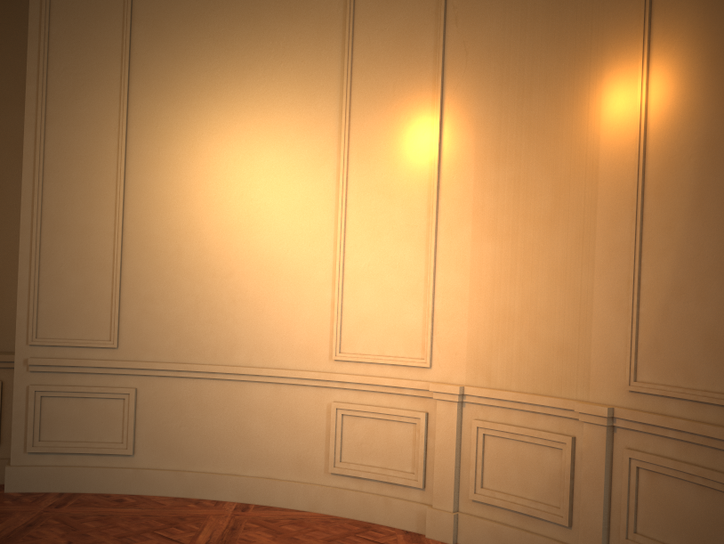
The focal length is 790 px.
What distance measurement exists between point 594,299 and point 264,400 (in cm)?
236

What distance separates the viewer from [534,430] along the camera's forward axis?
3997mm

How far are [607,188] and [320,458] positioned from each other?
248 cm

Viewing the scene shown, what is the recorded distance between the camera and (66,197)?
17.8 feet

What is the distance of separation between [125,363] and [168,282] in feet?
1.98

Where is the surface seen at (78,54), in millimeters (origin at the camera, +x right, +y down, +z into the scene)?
(-1879, -1440, 5475)

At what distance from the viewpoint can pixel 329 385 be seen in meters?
4.96

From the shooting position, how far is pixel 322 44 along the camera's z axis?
5160 millimetres

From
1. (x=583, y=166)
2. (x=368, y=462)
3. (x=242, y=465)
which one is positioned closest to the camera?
(x=583, y=166)

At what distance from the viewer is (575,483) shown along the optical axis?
3.78 meters

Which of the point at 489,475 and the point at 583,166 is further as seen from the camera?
the point at 489,475

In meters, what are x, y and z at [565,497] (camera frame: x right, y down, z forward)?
(1.00, 1.11, 3.80)

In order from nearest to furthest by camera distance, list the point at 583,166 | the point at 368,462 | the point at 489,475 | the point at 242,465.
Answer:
the point at 583,166
the point at 489,475
the point at 368,462
the point at 242,465

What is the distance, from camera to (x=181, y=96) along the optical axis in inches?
214

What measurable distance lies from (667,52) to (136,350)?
3.75m

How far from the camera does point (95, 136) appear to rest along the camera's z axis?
17.9ft

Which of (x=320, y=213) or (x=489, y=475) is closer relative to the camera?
(x=489, y=475)

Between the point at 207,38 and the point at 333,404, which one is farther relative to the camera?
the point at 207,38

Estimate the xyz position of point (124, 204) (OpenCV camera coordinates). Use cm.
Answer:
(-158, -45, 543)

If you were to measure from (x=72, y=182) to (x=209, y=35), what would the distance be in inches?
52.7

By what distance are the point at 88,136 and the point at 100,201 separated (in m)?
0.44

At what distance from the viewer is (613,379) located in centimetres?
363

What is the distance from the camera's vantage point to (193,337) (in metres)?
5.33
